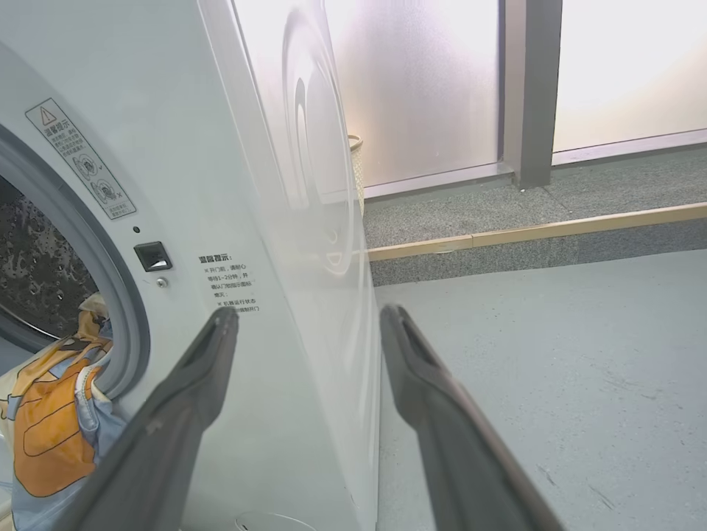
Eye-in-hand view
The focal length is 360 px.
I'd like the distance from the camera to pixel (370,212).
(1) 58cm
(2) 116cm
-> 2
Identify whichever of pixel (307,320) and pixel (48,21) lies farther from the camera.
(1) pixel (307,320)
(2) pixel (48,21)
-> 1
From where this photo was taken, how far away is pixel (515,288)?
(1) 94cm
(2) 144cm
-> 1
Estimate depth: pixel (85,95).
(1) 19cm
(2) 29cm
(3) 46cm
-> 1
